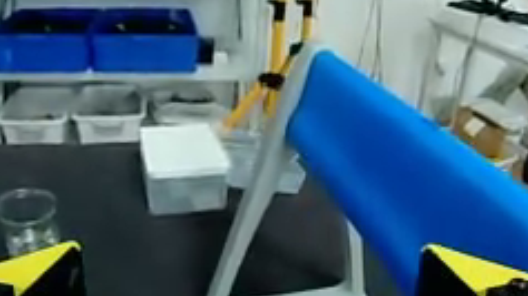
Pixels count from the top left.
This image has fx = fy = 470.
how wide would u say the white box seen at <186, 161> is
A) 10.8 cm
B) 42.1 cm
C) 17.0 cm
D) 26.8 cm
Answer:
A) 10.8 cm
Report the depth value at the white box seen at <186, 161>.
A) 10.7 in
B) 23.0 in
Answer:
B) 23.0 in
